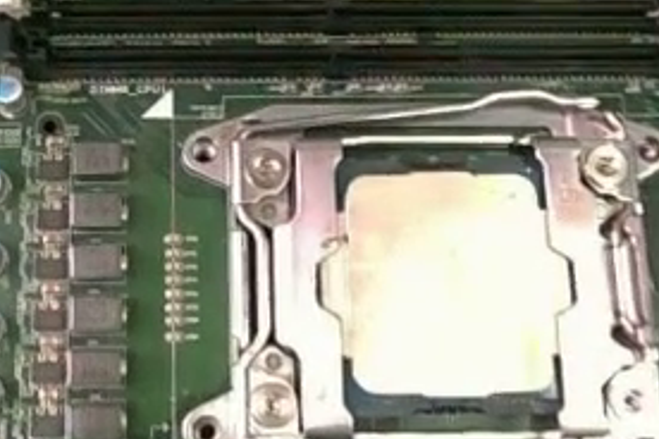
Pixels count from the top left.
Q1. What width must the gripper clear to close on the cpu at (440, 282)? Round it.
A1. 5 cm

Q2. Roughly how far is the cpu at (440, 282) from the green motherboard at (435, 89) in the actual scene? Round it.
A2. 4 cm

